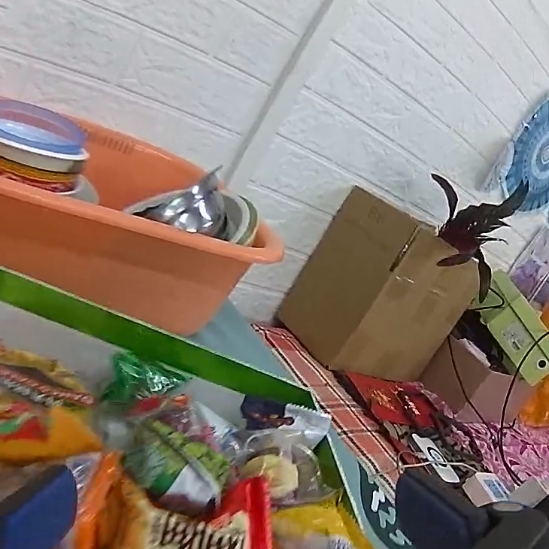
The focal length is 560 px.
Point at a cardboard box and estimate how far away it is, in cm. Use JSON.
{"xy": [371, 305], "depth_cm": 75.9}
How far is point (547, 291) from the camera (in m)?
1.35
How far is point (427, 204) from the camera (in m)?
0.91
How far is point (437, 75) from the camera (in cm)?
73.5
